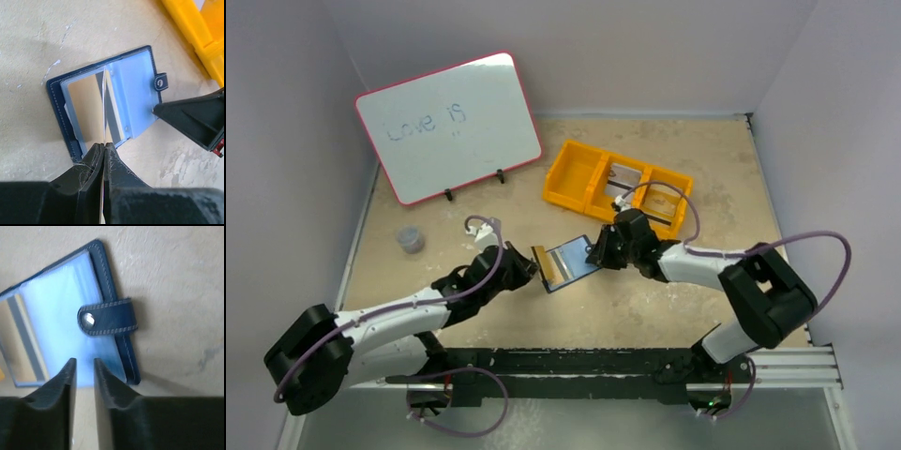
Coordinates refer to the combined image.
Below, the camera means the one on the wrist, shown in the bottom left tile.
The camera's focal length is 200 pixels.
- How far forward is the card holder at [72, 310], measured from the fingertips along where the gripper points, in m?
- 0.033 m
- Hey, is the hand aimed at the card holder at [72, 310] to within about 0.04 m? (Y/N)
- Y
